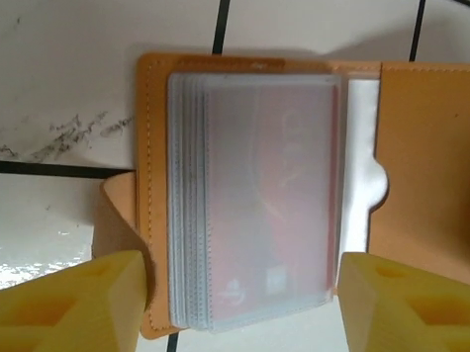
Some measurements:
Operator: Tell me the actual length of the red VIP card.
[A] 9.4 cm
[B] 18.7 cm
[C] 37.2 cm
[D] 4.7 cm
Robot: [A] 9.4 cm
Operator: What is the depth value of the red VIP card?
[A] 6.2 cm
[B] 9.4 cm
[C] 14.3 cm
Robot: [C] 14.3 cm
